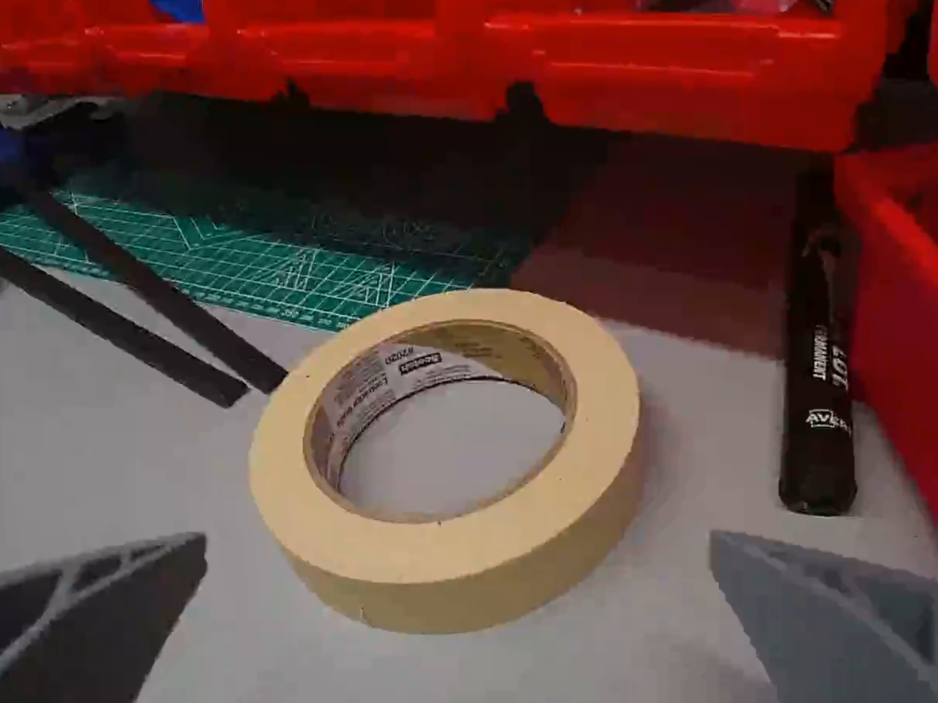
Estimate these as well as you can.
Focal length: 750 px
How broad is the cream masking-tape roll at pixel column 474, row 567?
10.9 centimetres
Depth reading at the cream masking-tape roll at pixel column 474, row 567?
17.6 centimetres
